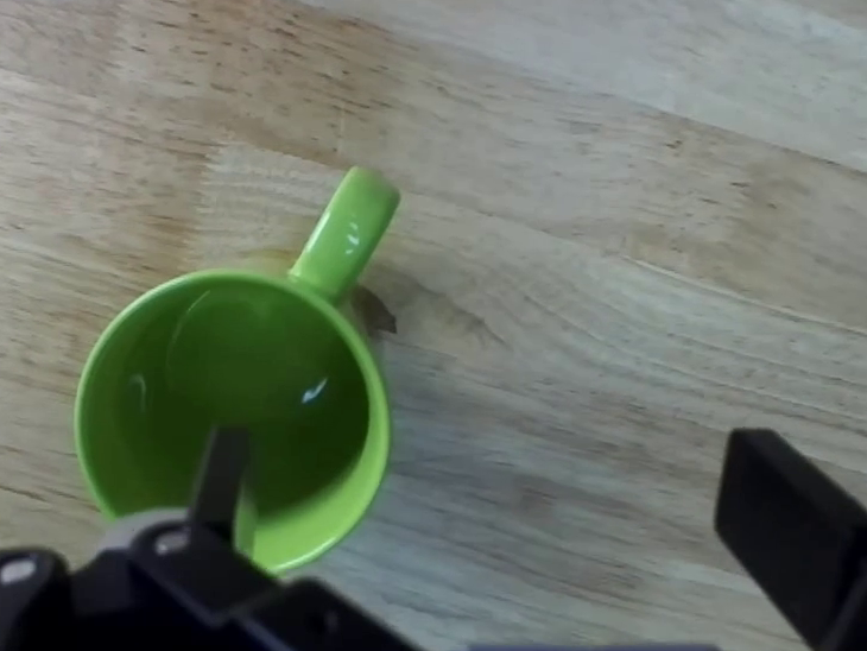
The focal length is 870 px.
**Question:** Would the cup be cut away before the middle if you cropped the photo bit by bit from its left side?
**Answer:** yes

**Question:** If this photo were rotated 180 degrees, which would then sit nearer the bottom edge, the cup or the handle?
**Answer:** the handle

